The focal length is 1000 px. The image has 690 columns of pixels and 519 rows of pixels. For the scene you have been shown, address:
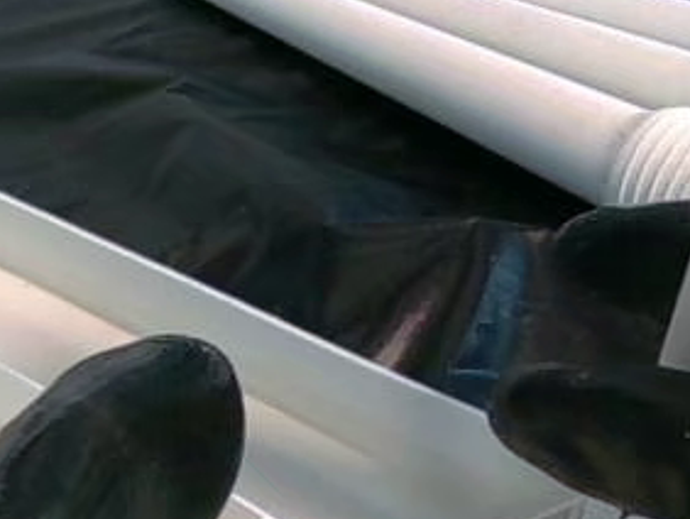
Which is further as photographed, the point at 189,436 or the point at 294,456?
the point at 294,456

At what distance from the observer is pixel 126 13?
1.786 feet

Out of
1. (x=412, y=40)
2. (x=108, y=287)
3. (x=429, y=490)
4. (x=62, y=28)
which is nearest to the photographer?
(x=429, y=490)

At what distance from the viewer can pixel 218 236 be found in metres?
0.36

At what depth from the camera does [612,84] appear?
382 millimetres

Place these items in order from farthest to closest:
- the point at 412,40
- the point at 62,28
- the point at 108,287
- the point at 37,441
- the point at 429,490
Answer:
the point at 62,28, the point at 412,40, the point at 108,287, the point at 429,490, the point at 37,441

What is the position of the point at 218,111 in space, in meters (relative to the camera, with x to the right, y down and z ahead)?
(-0.053, -0.063, 0.445)

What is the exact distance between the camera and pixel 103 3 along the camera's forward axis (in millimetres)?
560

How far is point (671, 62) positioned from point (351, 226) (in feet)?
0.45

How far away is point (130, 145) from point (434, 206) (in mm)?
140

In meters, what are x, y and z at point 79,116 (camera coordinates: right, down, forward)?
(-0.116, -0.062, 0.459)

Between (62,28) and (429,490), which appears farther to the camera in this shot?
(62,28)

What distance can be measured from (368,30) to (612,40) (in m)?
0.10

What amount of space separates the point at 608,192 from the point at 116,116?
231 mm

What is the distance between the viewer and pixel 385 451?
0.25 m

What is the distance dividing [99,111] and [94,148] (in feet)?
0.11

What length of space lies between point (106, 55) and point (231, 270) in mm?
207

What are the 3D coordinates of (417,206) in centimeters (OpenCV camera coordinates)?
(2.7, -1.9, 36.6)

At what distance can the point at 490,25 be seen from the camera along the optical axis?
17.12 inches

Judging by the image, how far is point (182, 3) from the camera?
1.786 feet

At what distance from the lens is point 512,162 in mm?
386

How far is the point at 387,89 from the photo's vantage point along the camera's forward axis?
421 millimetres
